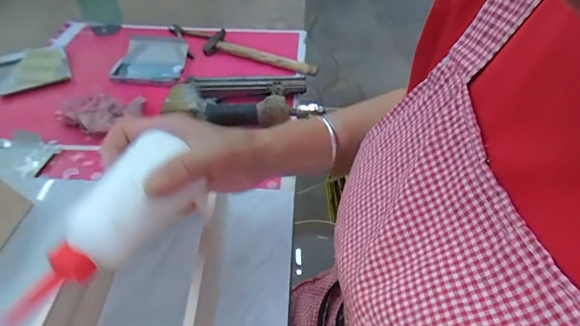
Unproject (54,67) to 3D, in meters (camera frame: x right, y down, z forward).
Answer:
(-0.480, -0.195, 0.772)

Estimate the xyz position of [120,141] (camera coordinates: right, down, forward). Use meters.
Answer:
(-0.136, -0.017, 0.304)

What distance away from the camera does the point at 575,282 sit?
137mm

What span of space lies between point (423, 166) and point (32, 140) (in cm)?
61.9

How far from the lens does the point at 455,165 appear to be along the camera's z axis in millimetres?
201

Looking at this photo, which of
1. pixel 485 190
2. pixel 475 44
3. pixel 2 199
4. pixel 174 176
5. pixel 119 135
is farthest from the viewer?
pixel 2 199

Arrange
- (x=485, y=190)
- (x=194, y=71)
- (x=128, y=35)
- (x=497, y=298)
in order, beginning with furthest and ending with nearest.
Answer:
1. (x=128, y=35)
2. (x=194, y=71)
3. (x=485, y=190)
4. (x=497, y=298)

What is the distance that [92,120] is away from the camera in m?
0.60

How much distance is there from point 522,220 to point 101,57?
2.831 feet

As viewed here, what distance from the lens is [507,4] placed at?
0.683 ft

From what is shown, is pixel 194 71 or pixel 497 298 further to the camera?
pixel 194 71

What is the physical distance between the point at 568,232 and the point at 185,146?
0.23 metres

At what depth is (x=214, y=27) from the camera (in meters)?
0.85

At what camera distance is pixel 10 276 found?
424 millimetres

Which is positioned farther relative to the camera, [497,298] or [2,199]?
[2,199]

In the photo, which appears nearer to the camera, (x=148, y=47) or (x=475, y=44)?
(x=475, y=44)

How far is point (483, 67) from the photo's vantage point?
8.22 inches

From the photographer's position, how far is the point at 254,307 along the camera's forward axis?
39.6 cm

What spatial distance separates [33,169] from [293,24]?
618mm

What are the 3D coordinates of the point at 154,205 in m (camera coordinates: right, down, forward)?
(-0.093, 0.029, 0.259)

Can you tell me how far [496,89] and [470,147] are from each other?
3.2cm

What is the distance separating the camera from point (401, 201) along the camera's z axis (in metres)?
0.21

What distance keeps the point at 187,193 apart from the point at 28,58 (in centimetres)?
69.9
